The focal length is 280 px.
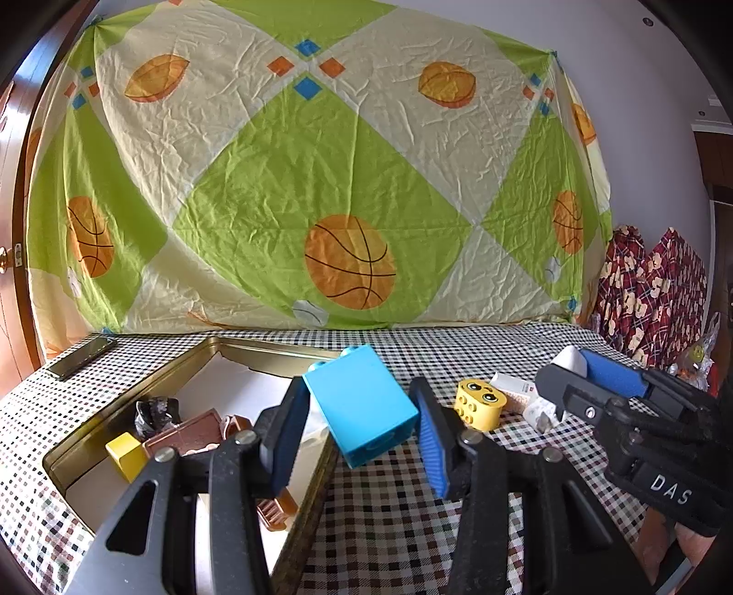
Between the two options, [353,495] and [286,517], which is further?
[353,495]

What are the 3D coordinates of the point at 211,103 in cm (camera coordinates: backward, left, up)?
(-32.3, 24.6, 35.1)

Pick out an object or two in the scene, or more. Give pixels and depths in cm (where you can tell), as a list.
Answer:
- yellow cube (125, 452)
- gold tin (137, 389): 20.3 cm
- light-blue toy brick (361, 404): 10.0 cm
- checked table (398, 517): 16.0 cm

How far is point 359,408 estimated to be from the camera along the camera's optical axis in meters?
0.099

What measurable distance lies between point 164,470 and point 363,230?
0.434 m

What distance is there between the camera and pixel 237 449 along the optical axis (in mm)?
71

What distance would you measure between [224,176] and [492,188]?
49.0 cm

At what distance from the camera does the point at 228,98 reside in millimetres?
327

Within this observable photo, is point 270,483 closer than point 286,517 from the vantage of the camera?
Yes

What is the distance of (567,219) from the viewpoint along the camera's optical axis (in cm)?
51.8

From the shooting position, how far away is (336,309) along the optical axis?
0.484 meters

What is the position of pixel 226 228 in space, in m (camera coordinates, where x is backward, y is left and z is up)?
(-0.401, 0.213, 0.136)

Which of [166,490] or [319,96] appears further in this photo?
[319,96]

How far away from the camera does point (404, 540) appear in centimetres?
14.0

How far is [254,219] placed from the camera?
40.4 cm

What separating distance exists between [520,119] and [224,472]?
727 millimetres

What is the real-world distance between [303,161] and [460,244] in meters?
0.314

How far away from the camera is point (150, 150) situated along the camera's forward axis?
0.319 m
